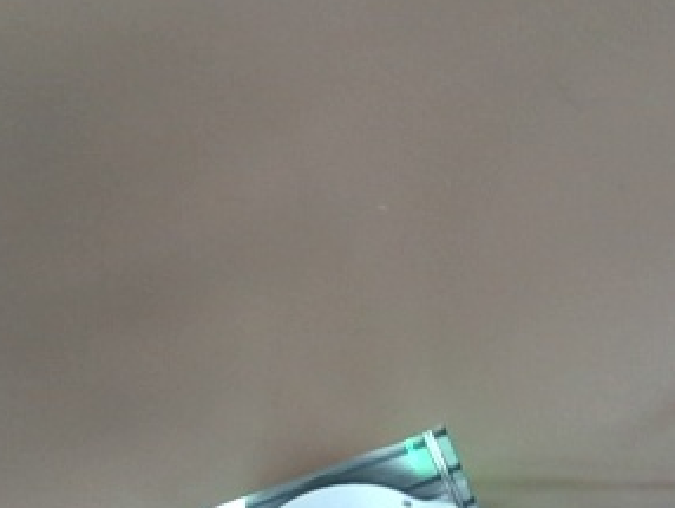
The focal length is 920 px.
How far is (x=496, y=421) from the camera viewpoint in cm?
65.6

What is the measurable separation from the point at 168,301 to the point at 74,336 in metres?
0.065

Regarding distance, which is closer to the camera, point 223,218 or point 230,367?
point 223,218

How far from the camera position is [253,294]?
1.879 ft

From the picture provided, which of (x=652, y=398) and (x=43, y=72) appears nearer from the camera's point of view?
(x=43, y=72)

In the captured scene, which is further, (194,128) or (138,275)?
(138,275)

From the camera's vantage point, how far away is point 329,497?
2.140 feet

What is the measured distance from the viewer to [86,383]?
1.931 feet

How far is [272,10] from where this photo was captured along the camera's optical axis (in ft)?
1.603

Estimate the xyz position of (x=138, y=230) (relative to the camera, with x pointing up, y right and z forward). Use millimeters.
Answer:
(13, -118, 540)

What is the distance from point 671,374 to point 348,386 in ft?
0.764

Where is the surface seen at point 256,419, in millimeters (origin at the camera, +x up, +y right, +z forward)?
(-115, -57, 623)

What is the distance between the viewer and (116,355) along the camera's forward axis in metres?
0.581

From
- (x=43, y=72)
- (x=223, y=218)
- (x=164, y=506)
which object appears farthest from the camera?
(x=164, y=506)

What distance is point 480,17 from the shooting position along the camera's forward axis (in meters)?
0.506

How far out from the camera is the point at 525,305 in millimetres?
606

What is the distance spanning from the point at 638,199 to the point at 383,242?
158 millimetres

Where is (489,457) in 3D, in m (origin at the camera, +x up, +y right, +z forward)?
(-0.152, 0.113, 0.673)

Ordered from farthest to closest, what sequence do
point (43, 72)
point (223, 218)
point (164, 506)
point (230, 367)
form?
point (164, 506) → point (230, 367) → point (223, 218) → point (43, 72)

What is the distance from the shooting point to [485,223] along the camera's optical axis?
0.570 meters

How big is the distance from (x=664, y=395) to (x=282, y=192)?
327 mm

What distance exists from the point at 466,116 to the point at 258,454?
27.5 cm

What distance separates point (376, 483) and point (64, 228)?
29.9cm
